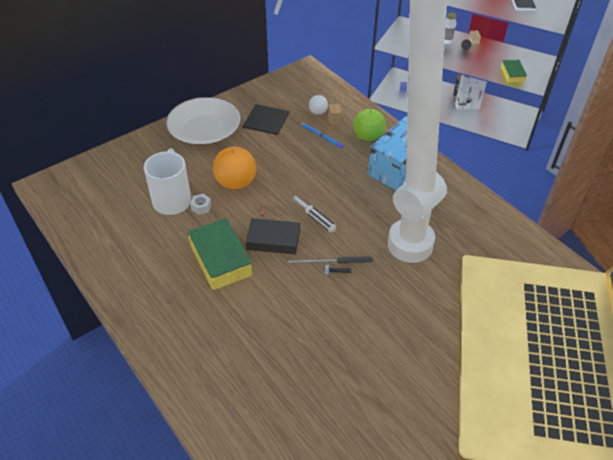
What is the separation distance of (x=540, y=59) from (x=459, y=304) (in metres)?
1.713

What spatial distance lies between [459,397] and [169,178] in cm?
58.6

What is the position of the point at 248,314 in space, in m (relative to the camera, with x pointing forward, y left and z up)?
(1.030, 0.092, -0.134)

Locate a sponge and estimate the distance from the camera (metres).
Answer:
(219,253), 1.066 metres

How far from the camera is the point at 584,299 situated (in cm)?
103.9

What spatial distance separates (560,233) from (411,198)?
1350 millimetres

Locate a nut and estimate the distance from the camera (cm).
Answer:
(199, 200), 118.6 cm

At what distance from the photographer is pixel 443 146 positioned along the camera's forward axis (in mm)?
2496

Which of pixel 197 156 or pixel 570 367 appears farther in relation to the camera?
pixel 197 156

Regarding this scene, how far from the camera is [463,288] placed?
1.052m

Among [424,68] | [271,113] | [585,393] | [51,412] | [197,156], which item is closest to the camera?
[424,68]

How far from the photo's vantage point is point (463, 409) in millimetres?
912

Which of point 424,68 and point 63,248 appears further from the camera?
point 63,248

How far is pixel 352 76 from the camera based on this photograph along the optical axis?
279.4cm

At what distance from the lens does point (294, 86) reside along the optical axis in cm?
143.0

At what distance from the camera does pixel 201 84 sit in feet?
5.315

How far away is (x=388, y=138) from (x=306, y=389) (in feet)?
1.643

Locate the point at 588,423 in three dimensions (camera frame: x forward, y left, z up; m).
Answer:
(0.900, -0.390, -0.267)

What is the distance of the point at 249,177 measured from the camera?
1184 mm
